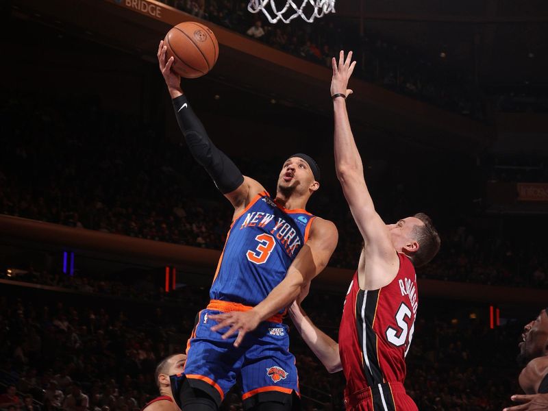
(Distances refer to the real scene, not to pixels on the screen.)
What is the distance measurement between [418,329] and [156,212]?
8.85m

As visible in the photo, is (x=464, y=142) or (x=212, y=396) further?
(x=464, y=142)

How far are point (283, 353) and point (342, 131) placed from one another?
137 cm

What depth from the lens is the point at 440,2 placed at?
27031mm

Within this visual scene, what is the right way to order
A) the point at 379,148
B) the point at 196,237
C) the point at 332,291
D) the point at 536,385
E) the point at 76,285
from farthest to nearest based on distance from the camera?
1. the point at 379,148
2. the point at 332,291
3. the point at 196,237
4. the point at 76,285
5. the point at 536,385

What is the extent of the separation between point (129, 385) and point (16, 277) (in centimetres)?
398

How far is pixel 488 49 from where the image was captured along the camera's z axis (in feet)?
91.5

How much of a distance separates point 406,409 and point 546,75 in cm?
2745

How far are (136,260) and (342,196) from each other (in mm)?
8563

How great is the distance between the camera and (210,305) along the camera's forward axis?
4445 mm

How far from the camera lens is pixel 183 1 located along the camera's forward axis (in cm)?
1802

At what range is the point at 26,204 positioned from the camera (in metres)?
15.6

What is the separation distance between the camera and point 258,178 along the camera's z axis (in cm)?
2278

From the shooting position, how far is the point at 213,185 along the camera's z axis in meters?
21.7

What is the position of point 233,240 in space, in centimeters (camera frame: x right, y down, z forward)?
(-26, 22, 457)

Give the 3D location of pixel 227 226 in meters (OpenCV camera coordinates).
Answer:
(-1.29, 0.57, 20.05)

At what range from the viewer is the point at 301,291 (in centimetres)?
459

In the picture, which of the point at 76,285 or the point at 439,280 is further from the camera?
the point at 439,280

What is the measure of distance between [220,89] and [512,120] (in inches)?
440

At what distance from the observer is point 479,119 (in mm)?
26016

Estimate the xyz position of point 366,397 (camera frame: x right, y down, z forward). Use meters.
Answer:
(0.52, 1.07, 4.05)

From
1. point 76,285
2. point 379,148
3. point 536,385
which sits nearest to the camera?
point 536,385
